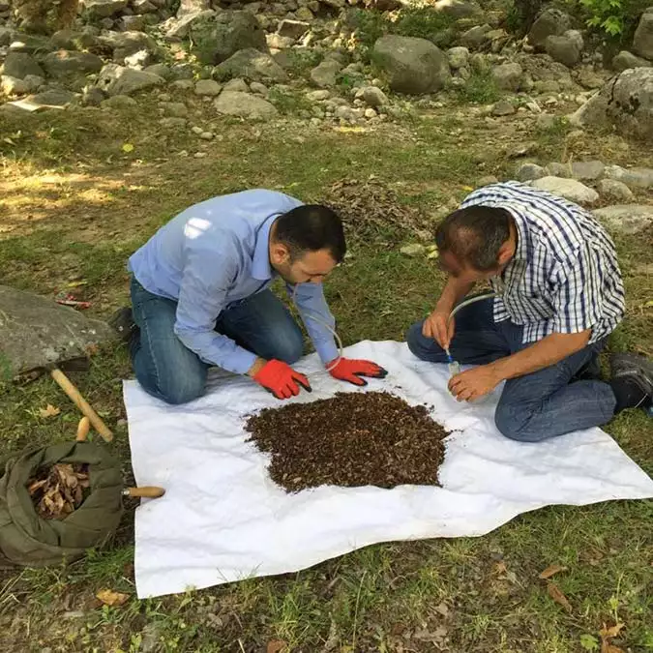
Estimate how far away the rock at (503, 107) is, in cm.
842.2
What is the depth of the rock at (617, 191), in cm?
568.8
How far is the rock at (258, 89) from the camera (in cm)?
864.1
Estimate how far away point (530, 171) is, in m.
6.055
